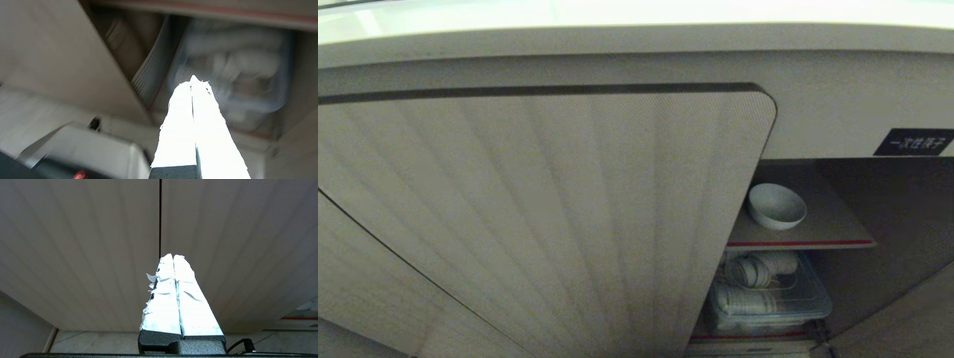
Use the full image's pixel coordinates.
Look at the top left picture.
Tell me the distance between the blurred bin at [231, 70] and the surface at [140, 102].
approx. 27.2 cm
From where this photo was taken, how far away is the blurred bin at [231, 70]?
approx. 54.3 cm
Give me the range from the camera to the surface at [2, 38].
approx. 50.3 cm
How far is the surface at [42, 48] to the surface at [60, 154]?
approx. 29.1 cm
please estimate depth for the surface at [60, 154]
approx. 57.2 cm
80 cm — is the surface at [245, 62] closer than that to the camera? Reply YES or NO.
YES
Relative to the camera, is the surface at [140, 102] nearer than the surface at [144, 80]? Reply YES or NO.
YES
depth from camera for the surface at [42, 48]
approx. 48.1 cm
